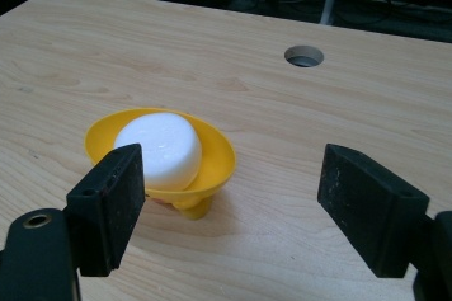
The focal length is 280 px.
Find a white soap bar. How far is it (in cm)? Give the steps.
Pixel: (163, 131)
Edges: (138, 118), (189, 182)
Size in the image = √((189 - 138)² + (182 - 118)²) = 82 px
Physical size ≈ 6.6 cm
Depth = focal length × physical size / size in the image = 280 × 6.6 / 82 = 22.5 cm
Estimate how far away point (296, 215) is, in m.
0.23
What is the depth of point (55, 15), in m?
0.49
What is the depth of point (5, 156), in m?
0.29
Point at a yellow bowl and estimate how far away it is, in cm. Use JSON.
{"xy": [189, 200], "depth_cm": 19.5}
